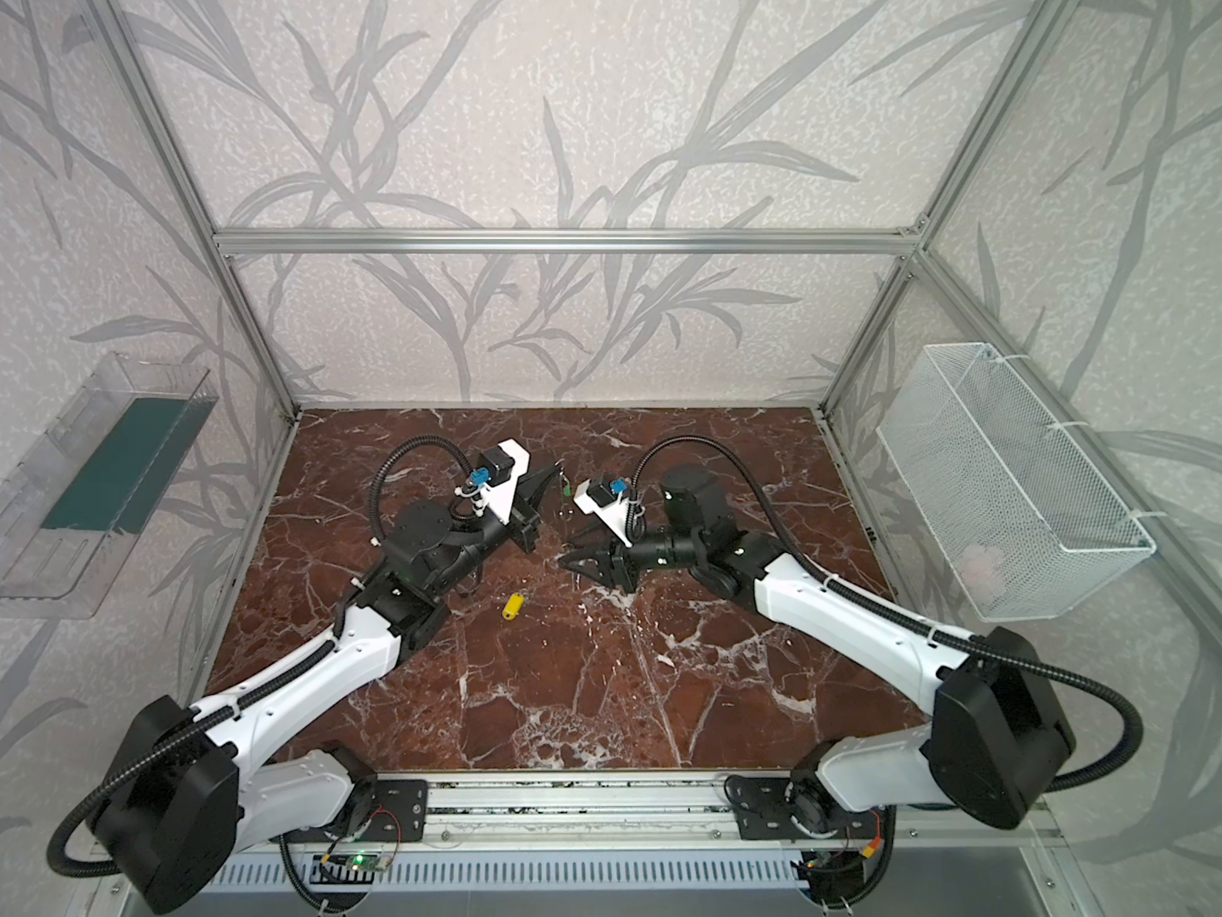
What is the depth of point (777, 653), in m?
0.90
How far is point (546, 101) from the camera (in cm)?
82.2
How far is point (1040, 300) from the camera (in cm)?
77.2
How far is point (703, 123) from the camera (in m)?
0.85
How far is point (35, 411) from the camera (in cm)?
65.0
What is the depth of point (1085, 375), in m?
0.71
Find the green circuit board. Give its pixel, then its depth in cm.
(358, 860), 72.0 cm
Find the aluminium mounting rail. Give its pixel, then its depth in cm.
(511, 812), 76.9 cm
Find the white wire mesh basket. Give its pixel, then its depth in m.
(1016, 541), 0.782 m
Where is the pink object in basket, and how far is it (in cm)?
(984, 572), 74.5 cm
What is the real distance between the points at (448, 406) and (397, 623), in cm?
73.3
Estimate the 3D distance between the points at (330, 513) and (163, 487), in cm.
38.1
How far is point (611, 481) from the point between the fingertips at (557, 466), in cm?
7.0
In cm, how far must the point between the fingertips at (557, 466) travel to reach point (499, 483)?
12.7
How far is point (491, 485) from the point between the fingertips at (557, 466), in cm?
13.3
